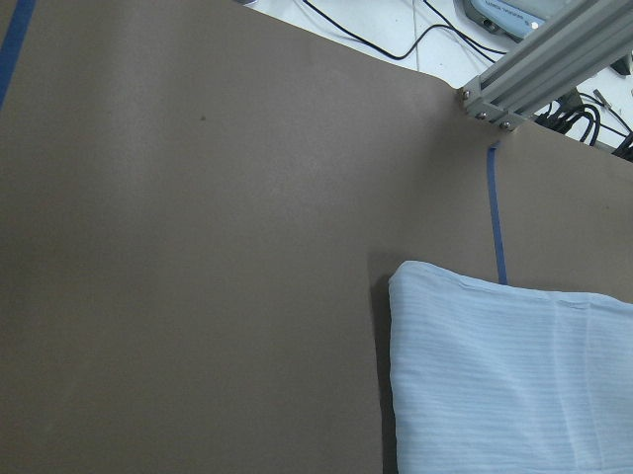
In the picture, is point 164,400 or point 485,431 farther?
point 485,431

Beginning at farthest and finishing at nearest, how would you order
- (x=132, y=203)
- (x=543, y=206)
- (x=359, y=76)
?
(x=543, y=206) > (x=359, y=76) > (x=132, y=203)

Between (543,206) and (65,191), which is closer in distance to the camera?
(65,191)

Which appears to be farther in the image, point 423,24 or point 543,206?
point 423,24

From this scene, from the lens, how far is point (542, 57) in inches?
15.03

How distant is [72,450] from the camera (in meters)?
0.231

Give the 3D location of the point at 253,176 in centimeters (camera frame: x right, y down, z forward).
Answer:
(-4.5, -4.5, 32.9)

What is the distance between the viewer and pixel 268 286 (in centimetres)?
30.7

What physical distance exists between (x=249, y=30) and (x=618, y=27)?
0.931 ft

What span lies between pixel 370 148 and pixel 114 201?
20.7 cm

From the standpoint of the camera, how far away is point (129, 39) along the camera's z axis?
0.318 m

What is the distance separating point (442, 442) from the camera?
1.054 feet

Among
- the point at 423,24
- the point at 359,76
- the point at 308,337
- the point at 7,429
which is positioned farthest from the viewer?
the point at 423,24

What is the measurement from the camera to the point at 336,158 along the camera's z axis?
36.8cm

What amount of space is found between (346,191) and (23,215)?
0.711 feet

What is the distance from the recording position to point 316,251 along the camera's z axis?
1.092 ft

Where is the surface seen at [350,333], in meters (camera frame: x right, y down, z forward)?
(0.024, 0.066, 0.325)

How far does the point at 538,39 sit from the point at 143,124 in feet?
1.069

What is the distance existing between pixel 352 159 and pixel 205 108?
0.122 m

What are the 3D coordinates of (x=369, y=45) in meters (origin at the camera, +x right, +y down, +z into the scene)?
(0.067, -0.250, 0.593)

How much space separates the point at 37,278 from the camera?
24.8 cm

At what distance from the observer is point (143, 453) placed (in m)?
0.245

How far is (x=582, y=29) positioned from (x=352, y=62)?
0.182 m
